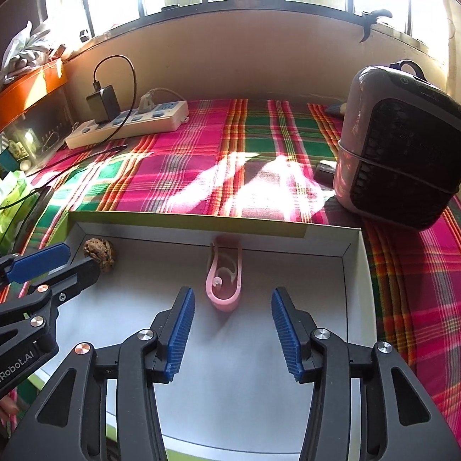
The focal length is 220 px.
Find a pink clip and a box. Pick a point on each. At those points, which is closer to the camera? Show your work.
Pink clip: at (223, 282), depth: about 13.4 cm
Box: at (233, 402), depth: about 10.4 cm
Comparison: 10.4 < 13.4
Closer to the camera: box
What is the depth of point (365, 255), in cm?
11.3
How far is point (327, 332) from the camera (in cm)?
7.6
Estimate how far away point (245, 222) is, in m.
0.139
